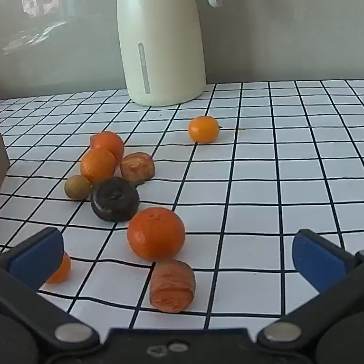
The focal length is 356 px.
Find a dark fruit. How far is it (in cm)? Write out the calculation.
Location: (115, 199)
Opposite edges: (93, 210), (137, 191)
Size in pixels = sqrt((137 - 93)^2 + (210 - 191)^2) = 48 px
Actual size ≈ 4.2 cm
Distance = focal length * actual size / size in pixels = 356 * 4.2 / 48 = 31.2 cm
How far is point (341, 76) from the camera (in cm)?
60.4
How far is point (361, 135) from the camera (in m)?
0.390
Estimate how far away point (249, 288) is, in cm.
22.1
